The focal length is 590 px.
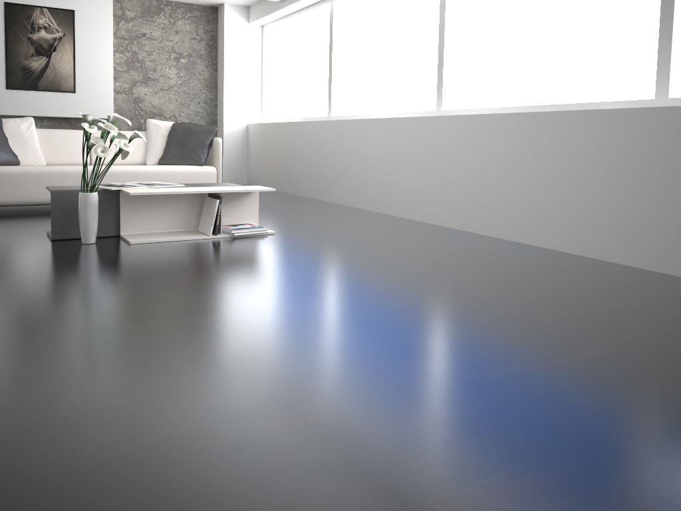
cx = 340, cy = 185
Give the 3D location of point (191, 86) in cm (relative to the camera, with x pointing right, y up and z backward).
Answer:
(-209, 137, -818)

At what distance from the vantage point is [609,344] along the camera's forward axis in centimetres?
195

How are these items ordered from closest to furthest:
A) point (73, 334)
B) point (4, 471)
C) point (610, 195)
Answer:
1. point (4, 471)
2. point (73, 334)
3. point (610, 195)

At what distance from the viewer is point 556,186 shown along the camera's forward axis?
366 cm

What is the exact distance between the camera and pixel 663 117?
306cm

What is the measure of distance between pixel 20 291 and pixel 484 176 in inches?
118

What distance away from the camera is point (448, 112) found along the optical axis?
191 inches

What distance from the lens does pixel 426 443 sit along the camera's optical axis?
1.28 metres

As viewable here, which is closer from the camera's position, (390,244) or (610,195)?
(610,195)

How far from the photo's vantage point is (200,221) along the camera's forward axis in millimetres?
4005

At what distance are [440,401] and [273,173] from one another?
621 cm

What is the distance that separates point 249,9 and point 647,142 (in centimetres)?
624

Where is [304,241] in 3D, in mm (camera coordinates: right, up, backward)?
(-236, -364, -3805)

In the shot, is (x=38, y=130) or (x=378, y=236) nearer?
(x=378, y=236)

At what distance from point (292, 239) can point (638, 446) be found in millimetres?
2768

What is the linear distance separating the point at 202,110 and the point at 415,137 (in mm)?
4291

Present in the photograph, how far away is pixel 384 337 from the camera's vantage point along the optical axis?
1.97 m

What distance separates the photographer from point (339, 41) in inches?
260

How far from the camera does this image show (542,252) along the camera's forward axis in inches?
141

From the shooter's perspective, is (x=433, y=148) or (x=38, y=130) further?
(x=38, y=130)

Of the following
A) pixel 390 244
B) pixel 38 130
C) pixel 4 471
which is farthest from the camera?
pixel 38 130

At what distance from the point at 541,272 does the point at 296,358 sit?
1726 mm

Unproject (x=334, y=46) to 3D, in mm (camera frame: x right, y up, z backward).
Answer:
(-63, 1552, -6573)
